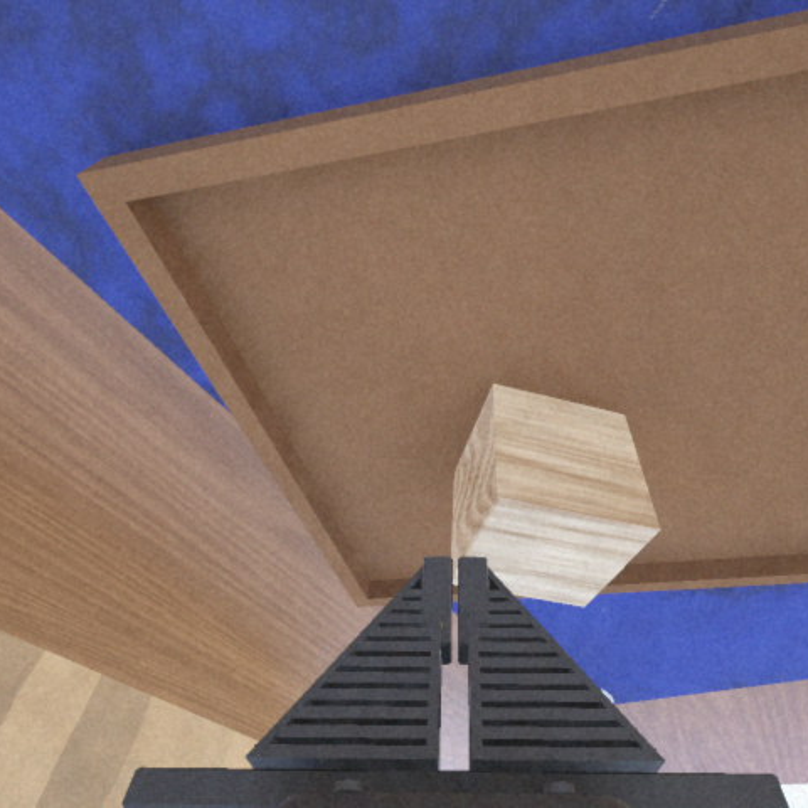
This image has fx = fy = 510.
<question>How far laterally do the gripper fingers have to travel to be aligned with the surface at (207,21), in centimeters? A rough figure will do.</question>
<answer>I'd say 5 centimeters left.</answer>
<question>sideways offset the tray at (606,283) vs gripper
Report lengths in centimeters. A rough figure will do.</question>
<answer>That's 4 centimeters right.</answer>
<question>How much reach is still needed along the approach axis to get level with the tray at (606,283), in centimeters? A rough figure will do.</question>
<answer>It's 5 centimeters.</answer>
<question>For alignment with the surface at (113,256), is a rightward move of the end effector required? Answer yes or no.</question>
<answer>No</answer>
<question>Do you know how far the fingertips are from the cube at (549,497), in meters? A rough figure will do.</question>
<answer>roughly 0.03 meters</answer>
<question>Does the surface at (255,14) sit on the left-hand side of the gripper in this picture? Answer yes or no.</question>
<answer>Yes</answer>
